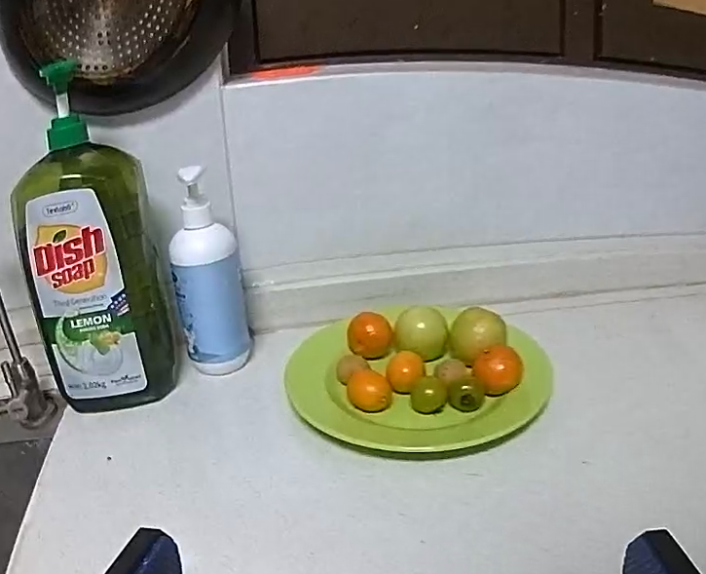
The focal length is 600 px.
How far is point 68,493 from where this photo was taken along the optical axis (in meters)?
0.40

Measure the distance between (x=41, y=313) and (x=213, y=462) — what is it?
0.640 ft

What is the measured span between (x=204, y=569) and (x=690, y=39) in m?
0.78

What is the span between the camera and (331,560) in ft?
1.09

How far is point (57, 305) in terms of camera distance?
44.9 cm

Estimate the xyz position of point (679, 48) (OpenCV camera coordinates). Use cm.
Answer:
(40.1, -31.9, 63.7)

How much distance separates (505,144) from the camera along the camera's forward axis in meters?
0.59

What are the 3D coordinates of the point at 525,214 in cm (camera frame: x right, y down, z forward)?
(18.5, -8.1, 62.9)

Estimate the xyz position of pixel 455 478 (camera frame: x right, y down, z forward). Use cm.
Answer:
(7.0, 13.1, 39.4)

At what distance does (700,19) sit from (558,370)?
51.3cm

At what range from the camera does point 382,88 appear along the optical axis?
1.820 ft

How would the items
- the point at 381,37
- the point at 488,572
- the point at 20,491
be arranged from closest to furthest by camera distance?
the point at 488,572
the point at 20,491
the point at 381,37

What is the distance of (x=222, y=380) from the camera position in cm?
53.5

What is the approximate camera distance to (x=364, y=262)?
62.4 cm

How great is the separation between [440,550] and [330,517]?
7.6cm

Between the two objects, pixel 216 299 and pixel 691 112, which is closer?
pixel 216 299

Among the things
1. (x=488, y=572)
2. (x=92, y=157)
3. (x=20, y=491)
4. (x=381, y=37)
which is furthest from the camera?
(x=381, y=37)

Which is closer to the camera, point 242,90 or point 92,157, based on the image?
point 92,157

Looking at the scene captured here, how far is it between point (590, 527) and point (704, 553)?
0.08m

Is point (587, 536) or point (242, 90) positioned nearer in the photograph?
point (587, 536)

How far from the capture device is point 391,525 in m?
0.36

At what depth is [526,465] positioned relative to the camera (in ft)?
1.31

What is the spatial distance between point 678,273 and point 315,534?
56.1 cm
